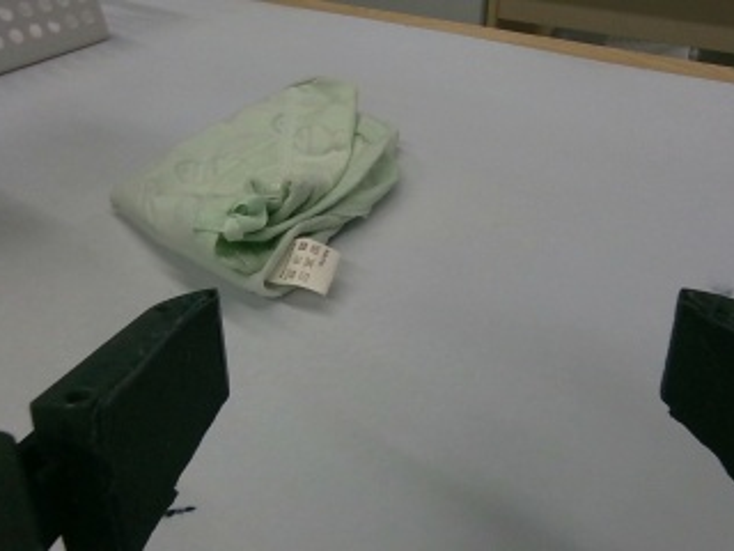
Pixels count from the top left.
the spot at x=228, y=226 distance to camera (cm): 19.3
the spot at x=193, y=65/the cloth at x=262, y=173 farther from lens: spot at x=193, y=65
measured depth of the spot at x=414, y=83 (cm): 34.0
